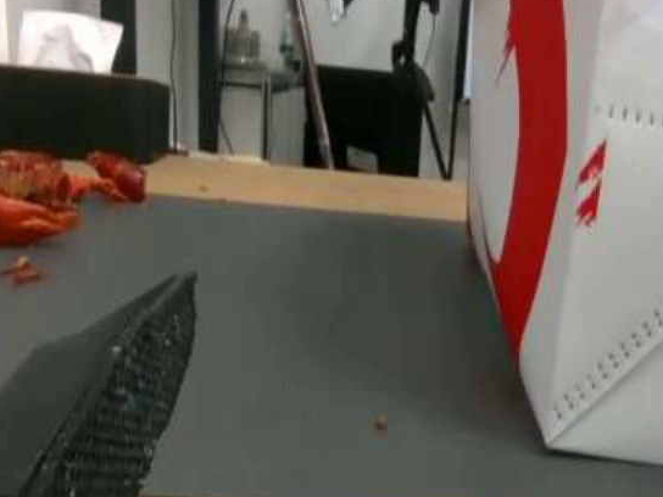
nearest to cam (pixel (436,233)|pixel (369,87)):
Pixel (436,233)
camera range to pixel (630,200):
17 cm
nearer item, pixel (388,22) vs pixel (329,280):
Pixel (329,280)
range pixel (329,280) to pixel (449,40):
235 cm
